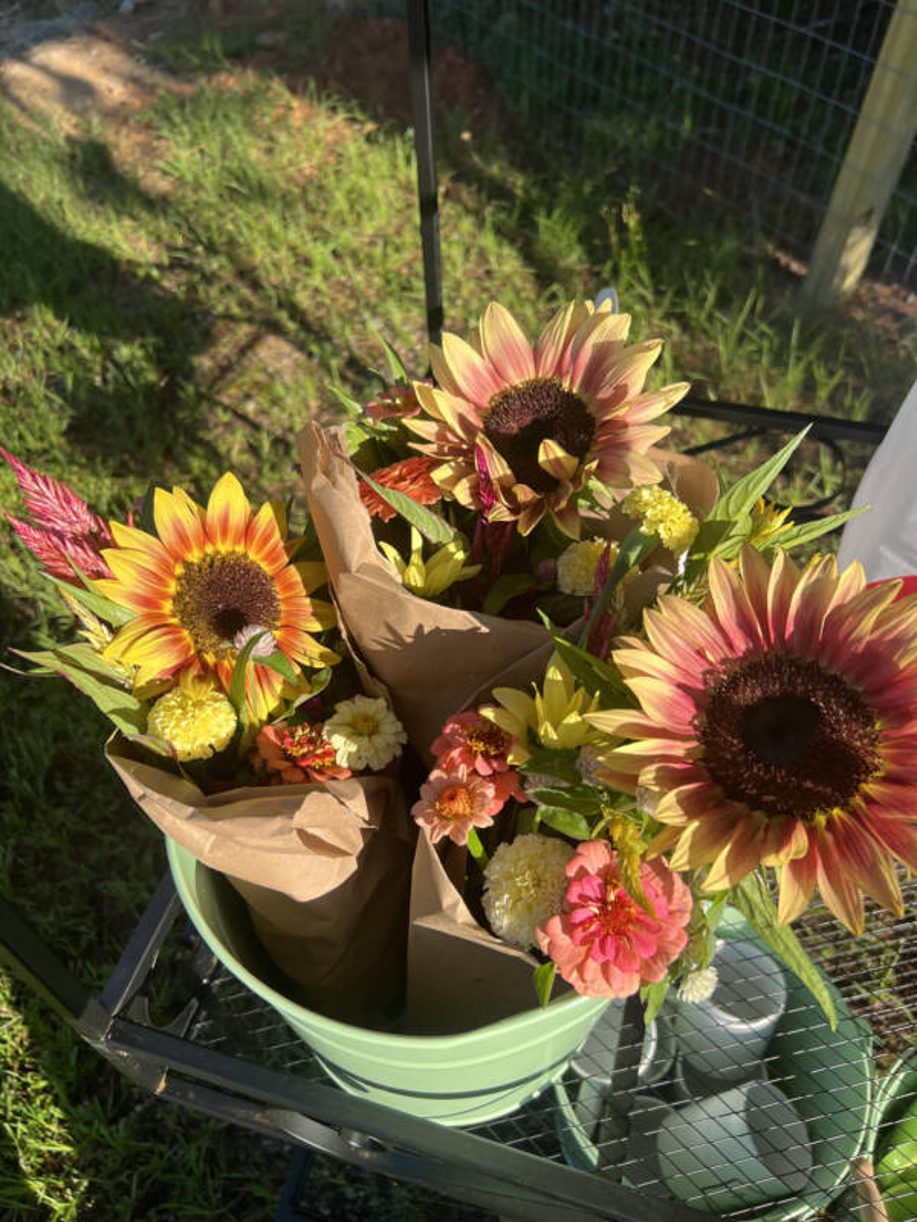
The pink-tipped sunflower at <540, 414> has a depth from the camera of 843 millimeters.
From where the picture was taken, the spot at pixel <185, 720> is about 805 millimeters away.
Going straight from the green leaf at <781, 940> to the brown kraft paper wrap at <430, 630> covers 226 millimeters.
As the crow flies, the spot at pixel <650, 730> to the mint green bucket at <393, 1057> is 236 millimeters.
